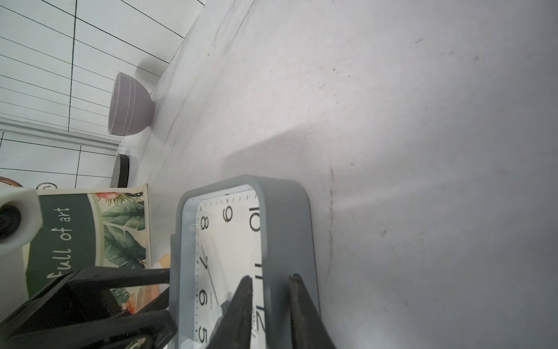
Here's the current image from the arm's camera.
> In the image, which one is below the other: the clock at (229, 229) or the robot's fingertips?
The robot's fingertips
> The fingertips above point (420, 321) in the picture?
Yes
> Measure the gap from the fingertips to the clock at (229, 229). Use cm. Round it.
Approximately 5 centimeters
